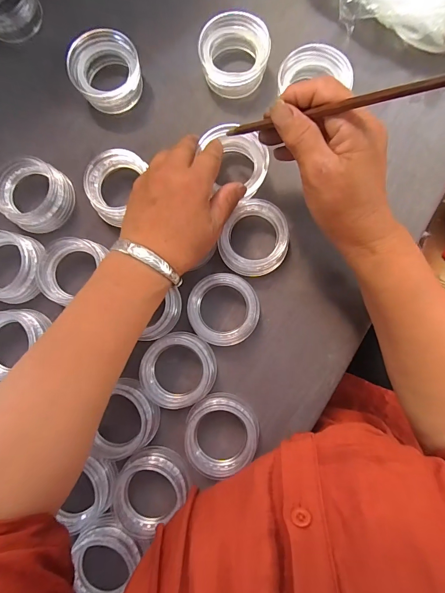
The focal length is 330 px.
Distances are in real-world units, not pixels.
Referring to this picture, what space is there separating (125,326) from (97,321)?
1.9 centimetres

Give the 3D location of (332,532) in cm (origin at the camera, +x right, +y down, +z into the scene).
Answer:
(6.8, 14.6, 20.7)

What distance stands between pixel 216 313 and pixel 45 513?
0.20 m

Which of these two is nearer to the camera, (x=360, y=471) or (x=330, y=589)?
(x=330, y=589)

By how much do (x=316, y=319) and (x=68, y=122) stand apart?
13.02 inches

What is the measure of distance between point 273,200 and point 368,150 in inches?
4.88

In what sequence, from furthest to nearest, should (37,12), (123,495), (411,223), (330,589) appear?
1. (37,12)
2. (411,223)
3. (123,495)
4. (330,589)

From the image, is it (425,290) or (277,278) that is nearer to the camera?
(425,290)

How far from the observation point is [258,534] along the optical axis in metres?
0.20

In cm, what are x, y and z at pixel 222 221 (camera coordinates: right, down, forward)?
(0.0, -6.3, 28.0)

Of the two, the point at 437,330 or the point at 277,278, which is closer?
the point at 437,330

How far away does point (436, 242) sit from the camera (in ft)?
1.77

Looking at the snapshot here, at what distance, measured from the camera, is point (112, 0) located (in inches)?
15.12

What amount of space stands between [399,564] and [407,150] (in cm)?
34.3

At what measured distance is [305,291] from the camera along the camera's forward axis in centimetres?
32.4

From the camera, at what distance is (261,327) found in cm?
32.3

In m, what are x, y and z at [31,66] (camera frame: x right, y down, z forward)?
(-0.210, -0.252, 0.367)

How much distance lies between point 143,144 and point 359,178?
223 mm

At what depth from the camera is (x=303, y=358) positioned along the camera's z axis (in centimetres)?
31.7

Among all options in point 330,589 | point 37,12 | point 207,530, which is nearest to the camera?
point 330,589

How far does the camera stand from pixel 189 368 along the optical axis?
32.7 centimetres

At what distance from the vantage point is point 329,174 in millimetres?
223

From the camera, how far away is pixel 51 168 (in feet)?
1.03
